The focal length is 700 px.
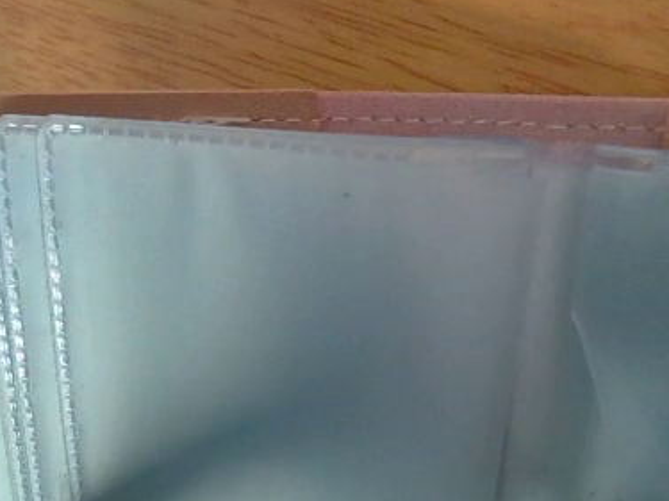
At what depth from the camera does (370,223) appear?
0.259 ft

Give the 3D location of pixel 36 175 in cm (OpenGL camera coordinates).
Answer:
(-3.4, 0.8, -8.0)

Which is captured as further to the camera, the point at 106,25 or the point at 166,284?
the point at 106,25

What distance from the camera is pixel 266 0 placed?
0.340 ft

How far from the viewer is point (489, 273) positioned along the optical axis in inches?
3.10

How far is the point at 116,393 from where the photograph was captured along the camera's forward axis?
87 millimetres

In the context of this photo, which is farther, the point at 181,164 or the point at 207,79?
the point at 207,79

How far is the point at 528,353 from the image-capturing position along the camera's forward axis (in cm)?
8.1

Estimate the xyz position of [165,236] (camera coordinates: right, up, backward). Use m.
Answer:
(-0.020, 0.002, -0.082)

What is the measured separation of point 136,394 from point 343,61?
0.174 feet

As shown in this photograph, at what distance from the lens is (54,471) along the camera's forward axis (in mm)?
89

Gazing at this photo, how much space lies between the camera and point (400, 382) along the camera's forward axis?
0.082 metres

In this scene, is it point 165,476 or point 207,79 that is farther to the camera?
point 207,79

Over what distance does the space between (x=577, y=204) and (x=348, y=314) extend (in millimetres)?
28

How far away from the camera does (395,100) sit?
0.280ft

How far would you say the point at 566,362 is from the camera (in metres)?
0.081

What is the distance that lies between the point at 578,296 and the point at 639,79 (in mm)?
26

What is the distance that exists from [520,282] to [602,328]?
1.1 centimetres

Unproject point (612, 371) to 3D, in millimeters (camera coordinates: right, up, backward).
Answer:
(32, -14, -81)
